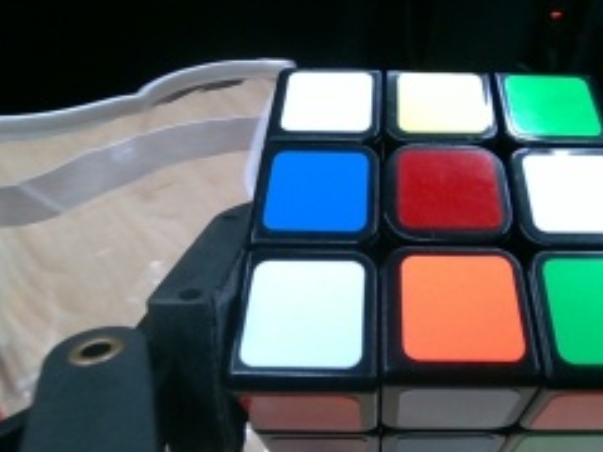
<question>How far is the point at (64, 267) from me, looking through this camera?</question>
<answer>Approximately 18.7 inches.</answer>
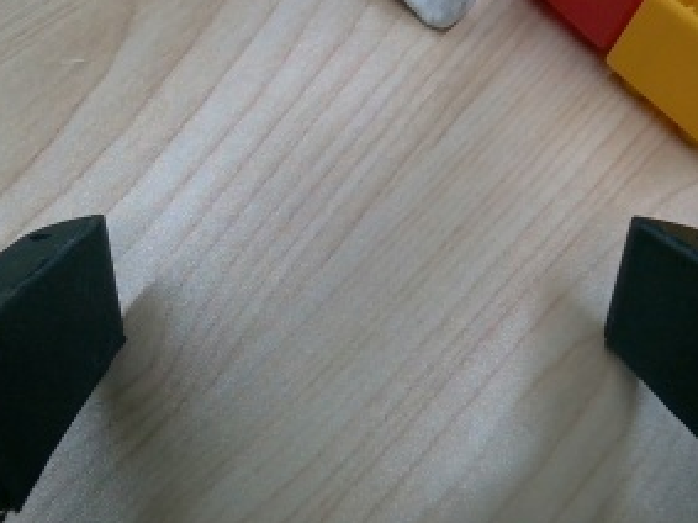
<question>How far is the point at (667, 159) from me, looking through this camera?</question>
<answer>Approximately 4.5 inches.</answer>
